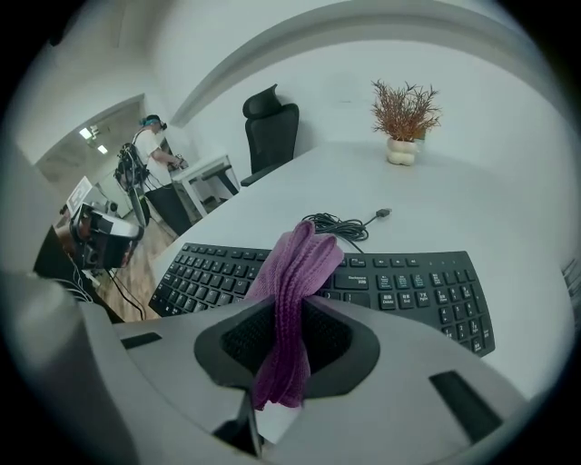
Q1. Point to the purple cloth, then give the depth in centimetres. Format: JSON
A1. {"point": [295, 273], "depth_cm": 8.1}

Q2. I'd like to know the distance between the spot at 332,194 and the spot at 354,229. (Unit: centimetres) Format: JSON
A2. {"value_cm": 12.7}

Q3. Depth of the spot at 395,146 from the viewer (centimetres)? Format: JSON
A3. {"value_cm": 33.5}

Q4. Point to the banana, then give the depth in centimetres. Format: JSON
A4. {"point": null, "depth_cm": null}

